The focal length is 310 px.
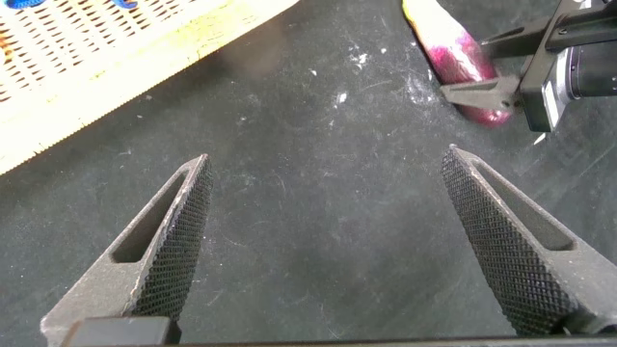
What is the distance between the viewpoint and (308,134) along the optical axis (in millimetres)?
287

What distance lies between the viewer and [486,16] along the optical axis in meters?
0.344

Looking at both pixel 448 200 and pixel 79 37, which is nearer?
pixel 79 37

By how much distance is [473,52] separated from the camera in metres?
0.294

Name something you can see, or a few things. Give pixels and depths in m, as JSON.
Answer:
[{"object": "aubergine", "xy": [461, 59], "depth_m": 0.293}]

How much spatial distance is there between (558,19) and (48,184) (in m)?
0.425

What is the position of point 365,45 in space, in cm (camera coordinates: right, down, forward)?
(6.3, -12.5, 30.8)

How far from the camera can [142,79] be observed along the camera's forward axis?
240 mm

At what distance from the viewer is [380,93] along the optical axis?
306 mm

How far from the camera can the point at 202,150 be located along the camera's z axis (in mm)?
265

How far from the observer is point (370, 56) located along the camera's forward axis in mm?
308

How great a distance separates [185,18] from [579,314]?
0.235 meters

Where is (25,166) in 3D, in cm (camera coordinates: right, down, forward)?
(-21.2, -0.5, 23.6)

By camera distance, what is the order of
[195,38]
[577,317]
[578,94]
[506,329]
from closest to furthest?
[577,317] → [195,38] → [578,94] → [506,329]

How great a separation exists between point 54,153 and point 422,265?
332 millimetres

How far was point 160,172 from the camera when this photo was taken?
25.6 centimetres

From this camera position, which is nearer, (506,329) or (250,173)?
(250,173)

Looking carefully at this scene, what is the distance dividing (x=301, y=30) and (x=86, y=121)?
20.0 centimetres
